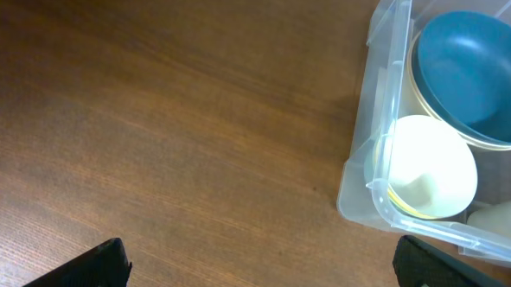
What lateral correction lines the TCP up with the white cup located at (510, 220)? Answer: Right 26.7cm.
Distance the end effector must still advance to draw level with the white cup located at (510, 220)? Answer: 16.9cm.
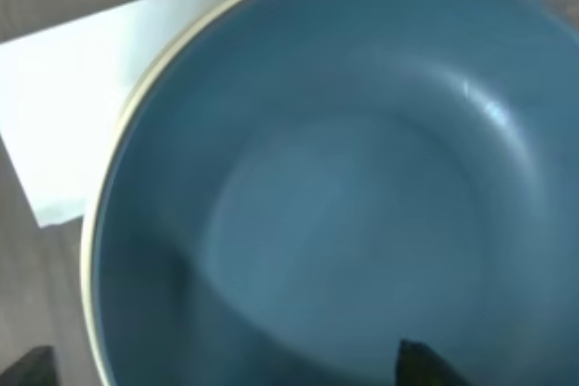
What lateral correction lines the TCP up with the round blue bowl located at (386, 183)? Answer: Right 7.0cm.
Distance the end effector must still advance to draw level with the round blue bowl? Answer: 14.5cm.
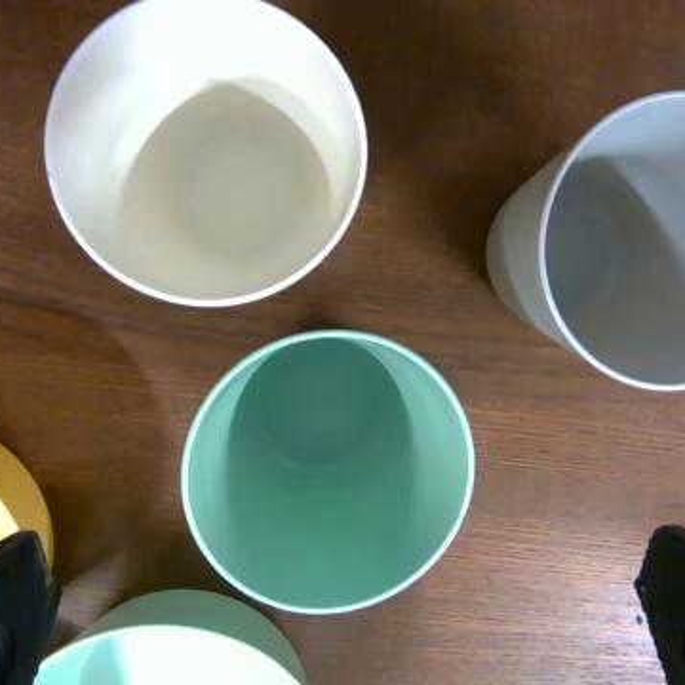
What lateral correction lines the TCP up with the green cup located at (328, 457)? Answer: Left 0.9cm.
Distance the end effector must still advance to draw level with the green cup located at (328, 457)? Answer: 13.0cm.
